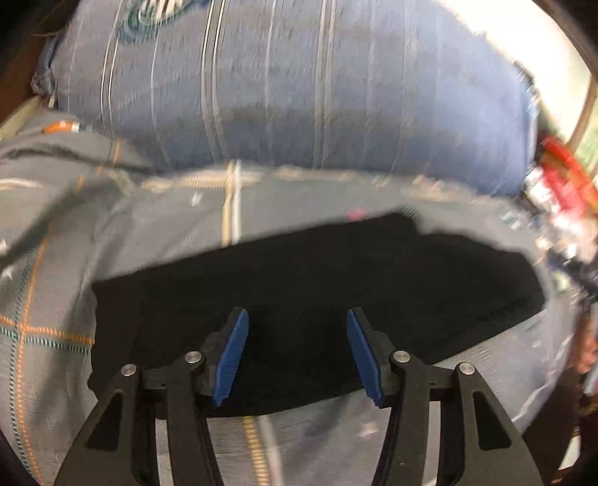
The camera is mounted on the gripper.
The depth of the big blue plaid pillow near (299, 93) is 10 in.
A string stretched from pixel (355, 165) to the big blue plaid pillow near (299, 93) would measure 6 in.
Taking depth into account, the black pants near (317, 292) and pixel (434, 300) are 5 in apart.
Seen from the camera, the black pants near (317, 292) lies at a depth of 7 in.
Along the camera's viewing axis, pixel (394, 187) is 14 in out.
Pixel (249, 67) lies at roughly 9 in from the camera.
